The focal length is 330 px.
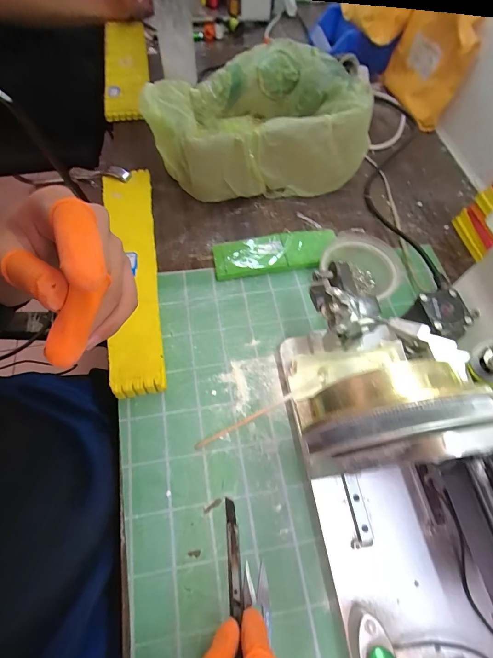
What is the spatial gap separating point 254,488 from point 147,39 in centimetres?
104.1

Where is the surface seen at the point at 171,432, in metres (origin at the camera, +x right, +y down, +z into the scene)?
(-0.082, 0.113, 0.357)

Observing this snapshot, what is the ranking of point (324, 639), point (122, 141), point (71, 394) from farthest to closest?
point (122, 141), point (71, 394), point (324, 639)

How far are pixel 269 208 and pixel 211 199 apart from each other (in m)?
0.093

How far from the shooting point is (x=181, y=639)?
0.280 meters

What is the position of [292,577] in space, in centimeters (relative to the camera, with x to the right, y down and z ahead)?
(4.3, 22.9, 30.1)

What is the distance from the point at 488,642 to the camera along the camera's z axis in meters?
0.269

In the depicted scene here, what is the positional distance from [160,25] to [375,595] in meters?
0.921

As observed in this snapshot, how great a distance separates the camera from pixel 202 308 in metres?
0.428

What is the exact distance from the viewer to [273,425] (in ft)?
1.186

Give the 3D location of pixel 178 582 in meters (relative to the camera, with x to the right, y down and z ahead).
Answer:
(-0.062, 0.231, 0.296)

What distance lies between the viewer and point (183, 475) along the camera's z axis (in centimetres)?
33.7

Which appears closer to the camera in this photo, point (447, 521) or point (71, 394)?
point (447, 521)

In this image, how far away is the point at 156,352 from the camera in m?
0.376

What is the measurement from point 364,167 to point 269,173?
0.618 ft

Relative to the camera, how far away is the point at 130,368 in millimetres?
364

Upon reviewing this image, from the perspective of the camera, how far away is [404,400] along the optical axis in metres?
0.172

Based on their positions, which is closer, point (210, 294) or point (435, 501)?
point (435, 501)

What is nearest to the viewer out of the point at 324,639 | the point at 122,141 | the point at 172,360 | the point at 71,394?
the point at 324,639

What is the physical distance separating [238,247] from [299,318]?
0.445 ft

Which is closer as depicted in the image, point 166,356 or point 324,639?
point 324,639

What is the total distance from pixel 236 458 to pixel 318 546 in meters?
0.113

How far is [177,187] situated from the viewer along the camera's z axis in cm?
53.8
